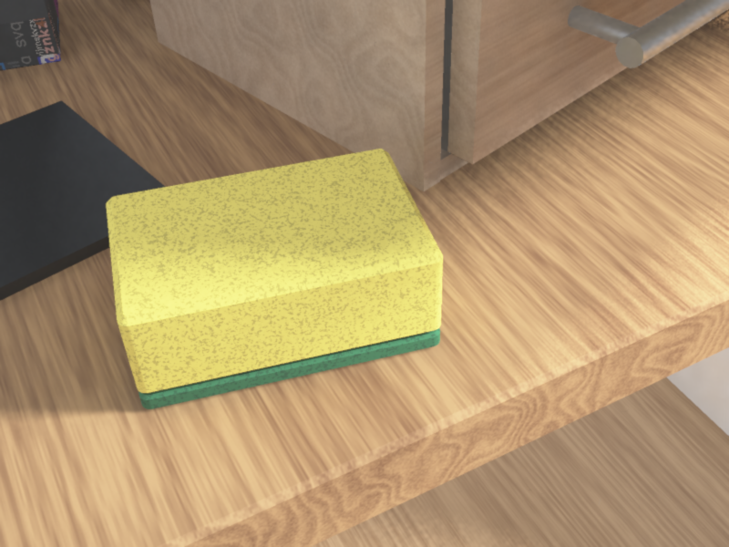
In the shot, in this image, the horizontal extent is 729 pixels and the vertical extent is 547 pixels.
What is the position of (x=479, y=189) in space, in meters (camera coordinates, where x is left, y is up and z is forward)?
(-0.042, 0.031, 0.333)

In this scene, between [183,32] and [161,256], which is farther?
[183,32]

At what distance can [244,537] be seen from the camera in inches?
9.36

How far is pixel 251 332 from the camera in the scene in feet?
0.817

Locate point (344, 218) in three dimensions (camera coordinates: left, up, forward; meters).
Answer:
(0.006, 0.016, 0.264)

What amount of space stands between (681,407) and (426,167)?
3.544 feet

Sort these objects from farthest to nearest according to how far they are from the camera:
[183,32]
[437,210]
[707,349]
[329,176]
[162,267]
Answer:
[183,32] > [437,210] > [707,349] > [329,176] > [162,267]

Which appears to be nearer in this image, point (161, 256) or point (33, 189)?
point (161, 256)

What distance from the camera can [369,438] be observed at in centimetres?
24.9

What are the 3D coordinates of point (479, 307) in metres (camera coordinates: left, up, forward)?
(-0.036, -0.011, 0.286)

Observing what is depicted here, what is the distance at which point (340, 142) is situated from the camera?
1.174 ft

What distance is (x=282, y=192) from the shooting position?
0.900 feet

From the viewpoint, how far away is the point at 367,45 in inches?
12.45

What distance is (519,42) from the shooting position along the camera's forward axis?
0.311 m

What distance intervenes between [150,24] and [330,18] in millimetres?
154

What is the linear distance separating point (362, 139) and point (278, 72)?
0.050 m

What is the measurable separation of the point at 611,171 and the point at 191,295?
6.90 inches

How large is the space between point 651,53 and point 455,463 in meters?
0.153

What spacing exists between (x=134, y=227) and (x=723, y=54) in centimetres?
27.9

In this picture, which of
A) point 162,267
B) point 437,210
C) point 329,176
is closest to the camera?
point 162,267

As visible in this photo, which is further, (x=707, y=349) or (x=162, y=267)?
(x=707, y=349)

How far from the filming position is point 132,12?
1.492 ft

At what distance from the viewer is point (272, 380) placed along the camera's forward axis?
263mm
